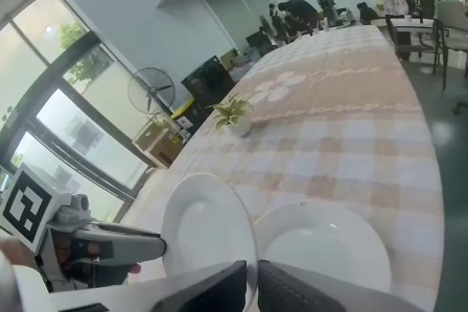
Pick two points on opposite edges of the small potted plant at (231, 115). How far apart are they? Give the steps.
Physical size ≈ 7.8 cm
Edges: (231, 95), (231, 133)
Size in pixels = 133 - 95 = 38 px
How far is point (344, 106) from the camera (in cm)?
23.9
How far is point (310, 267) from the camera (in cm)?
13.6
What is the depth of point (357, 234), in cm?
12.9
